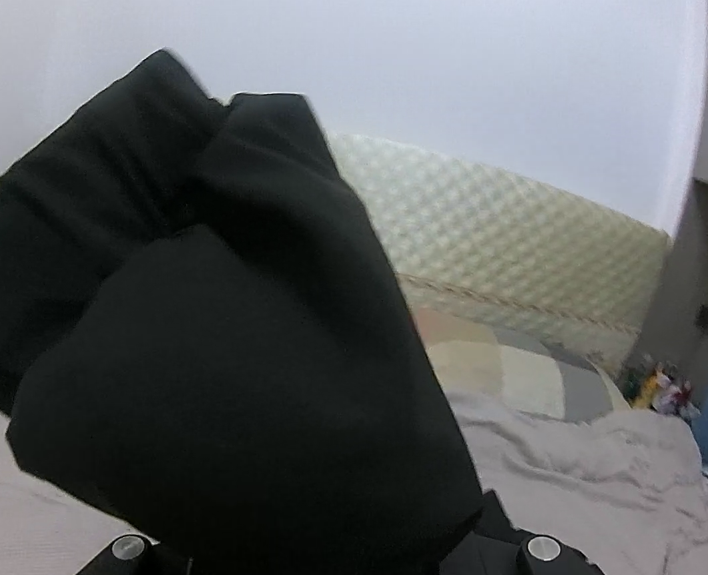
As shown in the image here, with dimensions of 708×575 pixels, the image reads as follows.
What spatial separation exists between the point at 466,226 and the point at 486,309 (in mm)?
245

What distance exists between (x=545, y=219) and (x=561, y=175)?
6.72 inches

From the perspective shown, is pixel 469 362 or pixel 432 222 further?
pixel 432 222

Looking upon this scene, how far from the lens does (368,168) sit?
1076 millimetres

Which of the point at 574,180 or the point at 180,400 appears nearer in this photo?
the point at 180,400

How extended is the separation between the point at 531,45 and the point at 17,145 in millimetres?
1706

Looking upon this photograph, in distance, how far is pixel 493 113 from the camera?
1060 millimetres

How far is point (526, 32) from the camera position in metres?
0.971

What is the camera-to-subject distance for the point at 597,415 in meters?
0.835

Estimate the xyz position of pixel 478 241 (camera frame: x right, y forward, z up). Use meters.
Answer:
(0.345, 1.101, 0.130)

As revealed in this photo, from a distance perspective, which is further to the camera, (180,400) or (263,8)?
(263,8)

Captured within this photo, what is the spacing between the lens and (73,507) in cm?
40.3

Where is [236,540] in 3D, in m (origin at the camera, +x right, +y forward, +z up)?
(-0.019, 0.055, -0.040)

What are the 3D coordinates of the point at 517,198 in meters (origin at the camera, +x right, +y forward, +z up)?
(0.453, 1.063, 0.253)

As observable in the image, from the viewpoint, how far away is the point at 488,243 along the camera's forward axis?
1.099 m

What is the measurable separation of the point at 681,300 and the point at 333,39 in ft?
4.691

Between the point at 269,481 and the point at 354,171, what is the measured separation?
42.50 inches

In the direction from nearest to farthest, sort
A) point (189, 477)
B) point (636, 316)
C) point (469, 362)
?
point (189, 477) → point (469, 362) → point (636, 316)

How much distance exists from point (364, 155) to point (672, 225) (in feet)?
3.476

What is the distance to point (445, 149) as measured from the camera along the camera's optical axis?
1.099 metres

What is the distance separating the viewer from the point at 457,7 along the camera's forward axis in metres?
0.965

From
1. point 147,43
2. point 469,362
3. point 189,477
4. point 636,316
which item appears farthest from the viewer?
point 636,316

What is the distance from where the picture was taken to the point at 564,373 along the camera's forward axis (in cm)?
93.0
